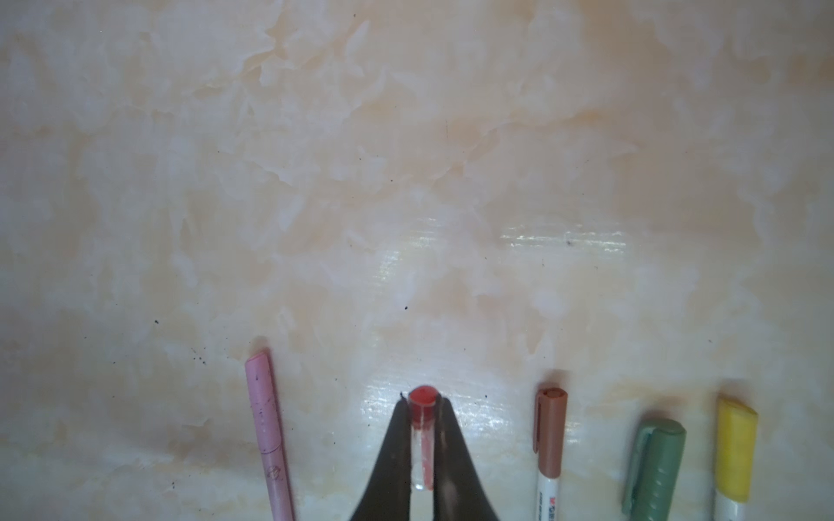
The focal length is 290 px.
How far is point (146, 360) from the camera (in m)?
0.21
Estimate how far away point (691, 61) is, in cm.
12.7
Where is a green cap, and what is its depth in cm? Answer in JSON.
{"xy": [661, 435], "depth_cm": 13.6}
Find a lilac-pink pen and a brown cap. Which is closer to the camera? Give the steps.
Lilac-pink pen: pixel (259, 375), depth ~ 17.9 cm
Brown cap: pixel (551, 398), depth ~ 14.5 cm
Comparison: 14.5 < 17.9
Closer: brown cap
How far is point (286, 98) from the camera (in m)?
0.17
